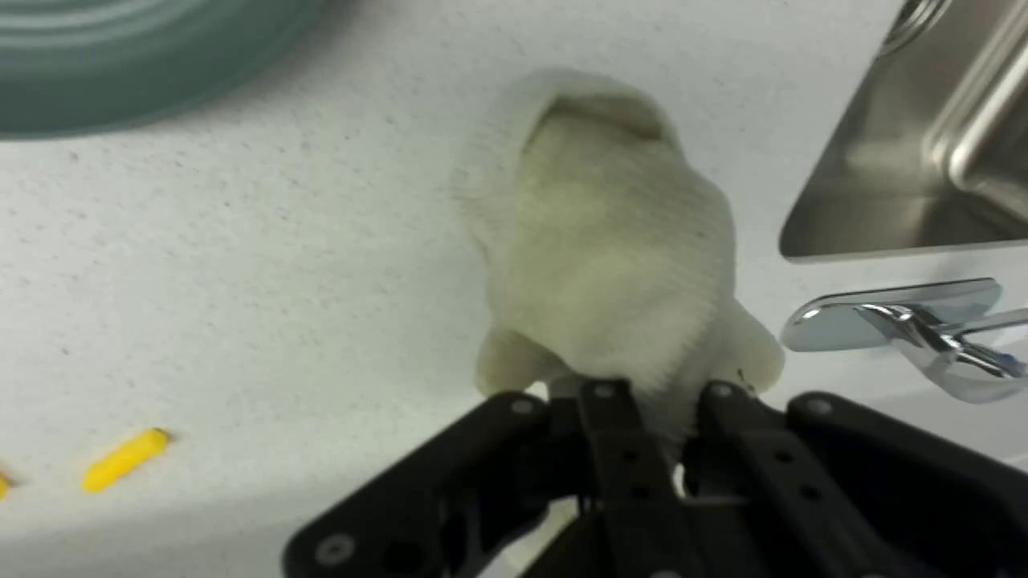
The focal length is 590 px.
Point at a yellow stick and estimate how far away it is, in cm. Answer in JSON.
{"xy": [124, 460], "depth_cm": 33.3}
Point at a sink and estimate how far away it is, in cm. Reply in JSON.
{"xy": [854, 172], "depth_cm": 40.4}
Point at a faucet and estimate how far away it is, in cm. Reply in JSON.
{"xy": [935, 341], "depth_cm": 48.4}
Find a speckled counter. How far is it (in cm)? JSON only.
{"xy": [322, 265], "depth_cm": 29.9}
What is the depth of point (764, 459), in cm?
9.6
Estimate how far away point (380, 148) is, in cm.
26.6
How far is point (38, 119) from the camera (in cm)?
18.8
